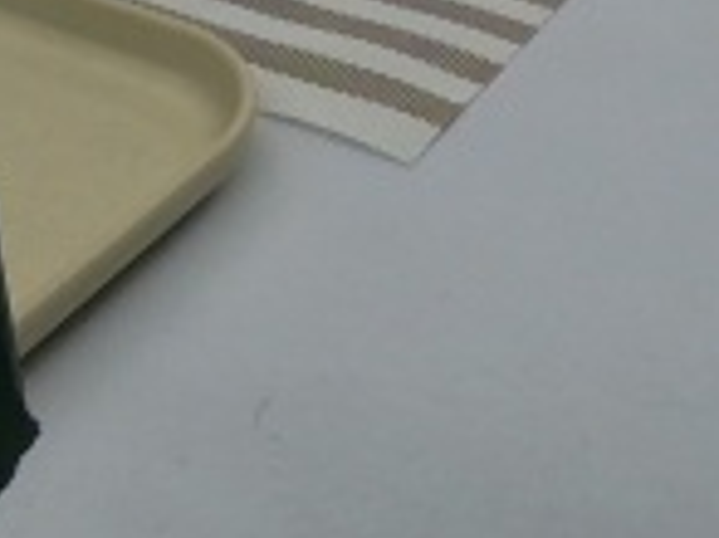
Which one is deeper in the image, the spot at (574, 525) or the spot at (178, 154)?
spot at (178, 154)
Estimate the camera's range to the spot at (222, 413). (Unit: millimeters) Leave out the unit.
174
How much farther away does the spot at (349, 17) sit than the spot at (604, 139), in millimeters? Leave out the unit.
35
Please estimate how far the spot at (604, 139) lies from the spot at (163, 75). (Unit: millimeters) Leave out the unit.
98
